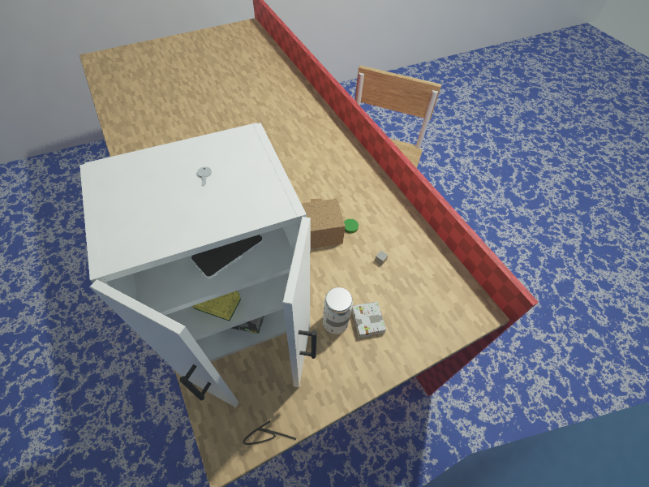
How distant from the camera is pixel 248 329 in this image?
3.281 feet

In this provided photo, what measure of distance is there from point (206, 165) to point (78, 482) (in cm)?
166.3

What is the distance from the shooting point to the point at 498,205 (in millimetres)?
2534

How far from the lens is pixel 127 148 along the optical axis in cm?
142.0

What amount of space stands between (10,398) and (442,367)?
197.6 centimetres

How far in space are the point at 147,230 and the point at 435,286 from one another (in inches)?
32.36

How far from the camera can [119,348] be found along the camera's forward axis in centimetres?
190.6

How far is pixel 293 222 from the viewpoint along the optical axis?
25.48 inches

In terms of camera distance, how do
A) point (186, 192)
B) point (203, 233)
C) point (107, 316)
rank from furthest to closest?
point (107, 316), point (186, 192), point (203, 233)

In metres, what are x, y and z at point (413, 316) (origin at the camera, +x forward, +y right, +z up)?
(1.074, 0.253, -0.207)

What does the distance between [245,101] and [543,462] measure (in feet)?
5.141

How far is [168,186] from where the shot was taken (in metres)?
0.668

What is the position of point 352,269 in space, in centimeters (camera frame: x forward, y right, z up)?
(115.5, 8.6, -7.8)

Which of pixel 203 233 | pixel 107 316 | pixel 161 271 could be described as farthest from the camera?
pixel 107 316

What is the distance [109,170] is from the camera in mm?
684

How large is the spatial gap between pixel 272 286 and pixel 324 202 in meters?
0.373

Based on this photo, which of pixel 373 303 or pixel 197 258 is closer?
pixel 197 258

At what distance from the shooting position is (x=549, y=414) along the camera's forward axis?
1799mm

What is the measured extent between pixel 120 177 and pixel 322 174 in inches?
31.41

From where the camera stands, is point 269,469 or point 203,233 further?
point 269,469

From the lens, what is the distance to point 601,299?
2.160 m

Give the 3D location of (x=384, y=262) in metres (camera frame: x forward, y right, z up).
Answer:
(1.167, 0.185, -0.059)

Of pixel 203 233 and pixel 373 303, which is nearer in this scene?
pixel 203 233
